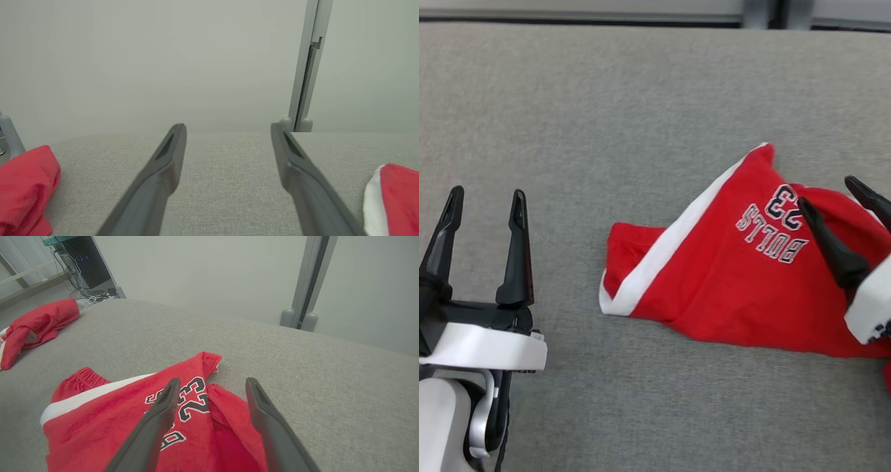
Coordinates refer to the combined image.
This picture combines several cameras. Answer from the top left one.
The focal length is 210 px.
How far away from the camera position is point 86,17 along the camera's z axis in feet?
2.002

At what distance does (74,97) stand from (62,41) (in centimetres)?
17.7

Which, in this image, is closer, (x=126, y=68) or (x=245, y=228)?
(x=245, y=228)

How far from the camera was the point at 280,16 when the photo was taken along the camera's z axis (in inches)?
22.54

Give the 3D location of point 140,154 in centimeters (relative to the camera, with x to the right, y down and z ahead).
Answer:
(-10.6, 5.7, 34.4)

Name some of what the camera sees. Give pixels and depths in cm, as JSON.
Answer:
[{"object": "grey post", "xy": [312, 40], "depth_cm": 60.1}]

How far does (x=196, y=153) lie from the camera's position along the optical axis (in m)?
0.337

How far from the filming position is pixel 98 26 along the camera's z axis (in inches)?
24.35

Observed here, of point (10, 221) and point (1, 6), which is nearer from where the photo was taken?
point (10, 221)

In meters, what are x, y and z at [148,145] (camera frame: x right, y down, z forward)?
(-0.101, 0.046, 0.371)

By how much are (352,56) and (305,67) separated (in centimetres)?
14.1

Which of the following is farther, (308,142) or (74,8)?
(74,8)

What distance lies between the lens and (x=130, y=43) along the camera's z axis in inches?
25.01

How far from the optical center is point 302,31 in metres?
0.585

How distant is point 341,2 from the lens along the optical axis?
53.7 cm

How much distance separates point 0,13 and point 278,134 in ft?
2.819

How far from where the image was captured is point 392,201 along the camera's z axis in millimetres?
186

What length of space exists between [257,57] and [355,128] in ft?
1.460
